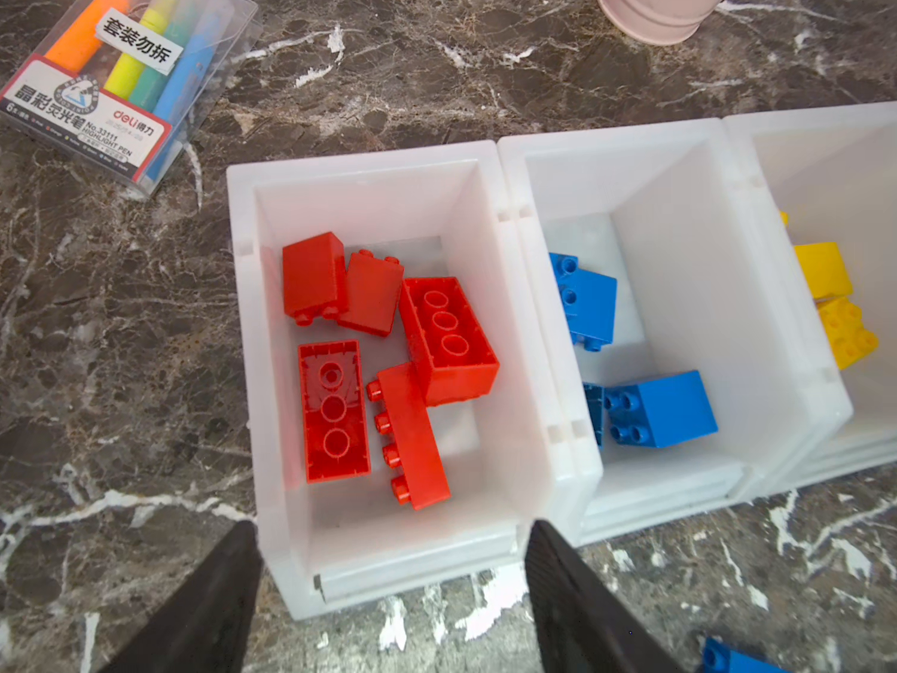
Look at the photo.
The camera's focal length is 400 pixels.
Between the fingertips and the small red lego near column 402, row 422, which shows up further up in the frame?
the small red lego near column 402, row 422
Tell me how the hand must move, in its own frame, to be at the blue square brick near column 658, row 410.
right 14.4 cm / down 5.1 cm / forward 10.6 cm
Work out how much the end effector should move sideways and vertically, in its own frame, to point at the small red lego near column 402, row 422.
right 0.8 cm / down 4.6 cm
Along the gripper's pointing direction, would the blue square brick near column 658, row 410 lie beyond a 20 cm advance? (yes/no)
no
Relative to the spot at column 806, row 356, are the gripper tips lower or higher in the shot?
lower
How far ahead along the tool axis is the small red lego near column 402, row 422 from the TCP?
9.4 cm
